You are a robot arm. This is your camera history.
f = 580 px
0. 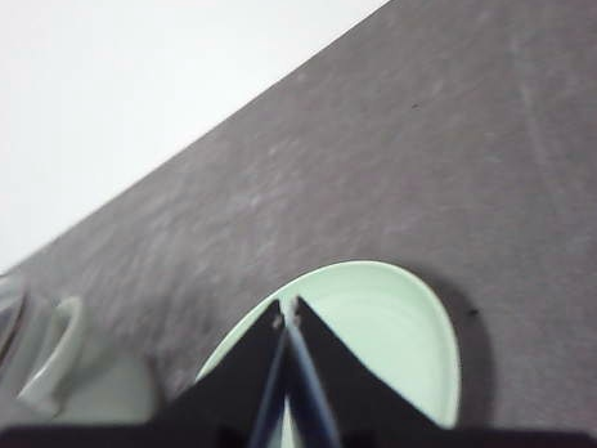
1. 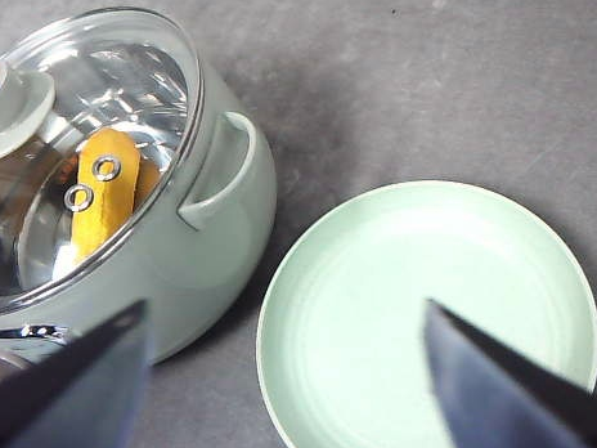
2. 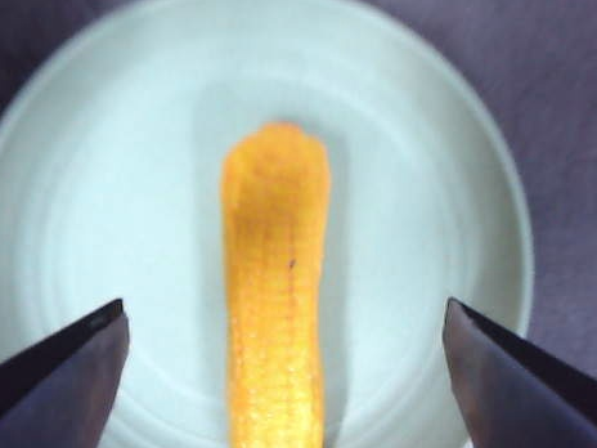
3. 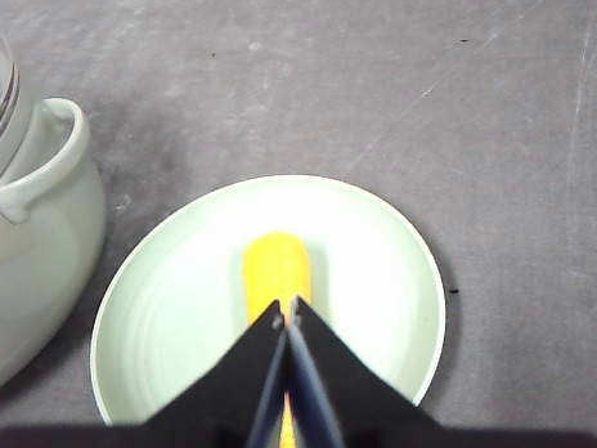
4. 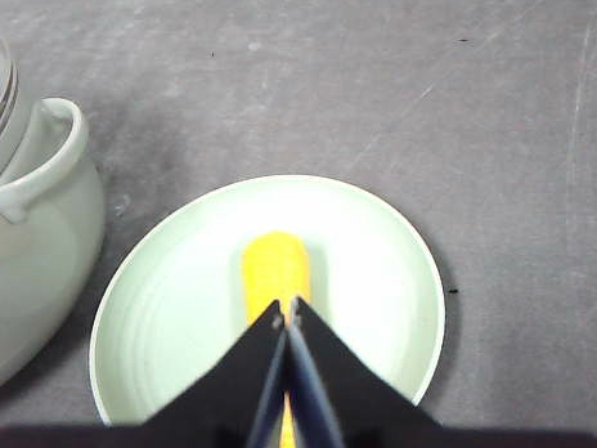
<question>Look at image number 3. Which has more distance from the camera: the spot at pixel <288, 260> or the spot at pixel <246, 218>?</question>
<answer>My answer is the spot at pixel <246, 218>.</answer>
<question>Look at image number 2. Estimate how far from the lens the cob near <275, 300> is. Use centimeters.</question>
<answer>19 cm from the camera.</answer>
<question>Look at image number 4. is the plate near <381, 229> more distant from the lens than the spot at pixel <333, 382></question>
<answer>Yes.</answer>
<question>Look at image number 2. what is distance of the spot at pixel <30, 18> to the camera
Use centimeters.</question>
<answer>Roughly 24 cm.</answer>
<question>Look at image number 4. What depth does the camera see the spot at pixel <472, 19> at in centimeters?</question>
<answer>Maybe 50 cm.</answer>
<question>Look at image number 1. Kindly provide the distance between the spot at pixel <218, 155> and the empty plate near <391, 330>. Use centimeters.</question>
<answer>Estimated: 16 cm.</answer>
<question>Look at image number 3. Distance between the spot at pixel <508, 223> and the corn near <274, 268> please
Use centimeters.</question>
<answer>roughly 15 cm</answer>
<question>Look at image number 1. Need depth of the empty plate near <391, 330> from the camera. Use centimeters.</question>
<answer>About 38 cm from the camera.</answer>
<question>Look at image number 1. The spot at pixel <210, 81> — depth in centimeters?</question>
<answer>Looks like 37 cm.</answer>
